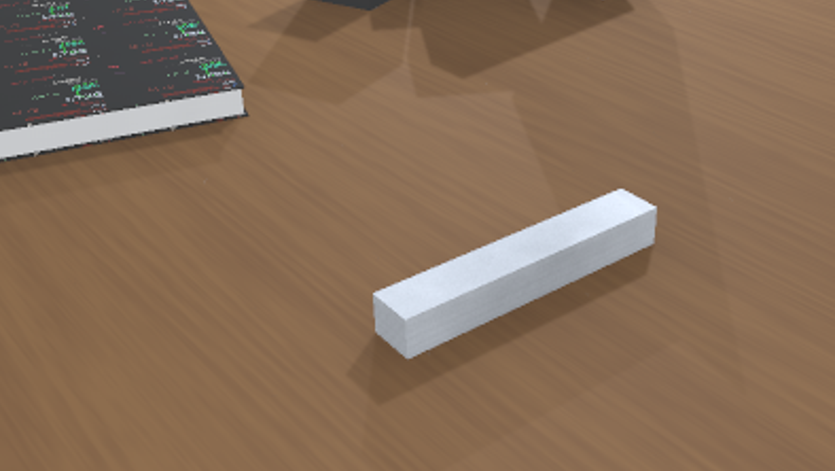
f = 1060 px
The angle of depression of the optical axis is 31 degrees.
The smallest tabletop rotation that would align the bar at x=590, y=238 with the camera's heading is 57 degrees.
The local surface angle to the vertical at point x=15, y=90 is 90 degrees.
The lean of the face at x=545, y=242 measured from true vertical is 89 degrees.
